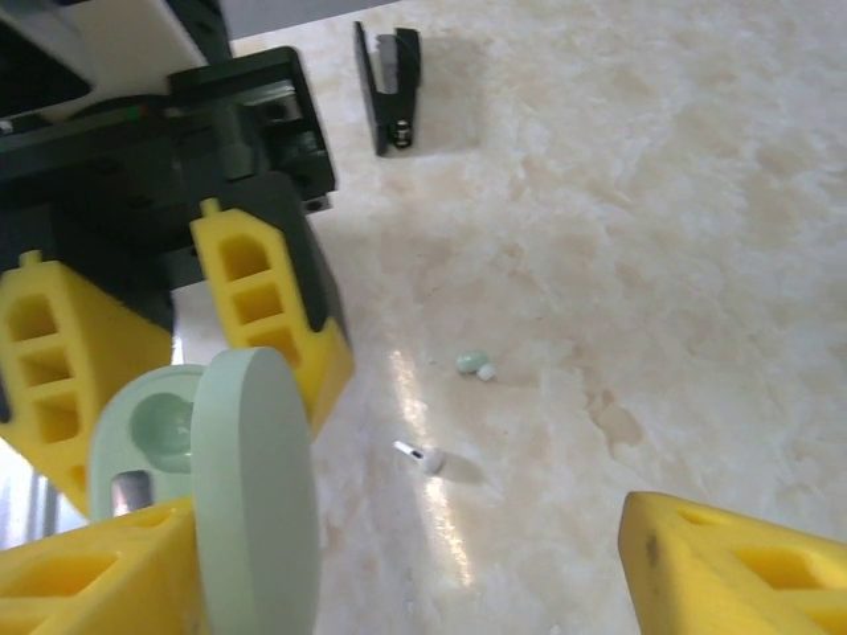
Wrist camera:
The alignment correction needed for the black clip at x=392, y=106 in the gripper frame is 3 cm left and 5 cm up.
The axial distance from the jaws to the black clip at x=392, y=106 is 42 cm.
